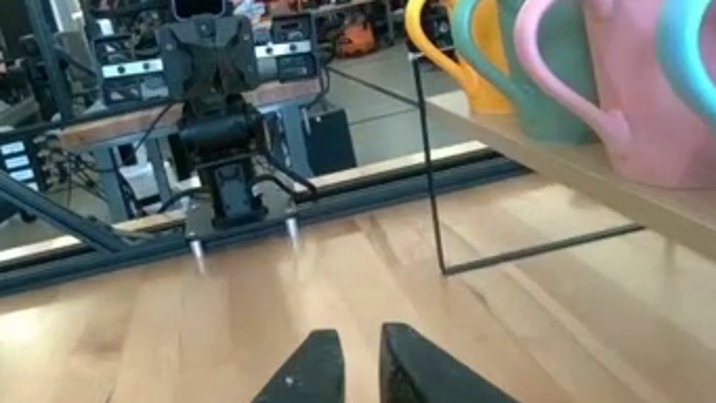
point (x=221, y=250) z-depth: 72.8 centimeters
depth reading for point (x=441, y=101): 50.7 centimeters
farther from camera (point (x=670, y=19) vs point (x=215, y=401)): Point (x=215, y=401)
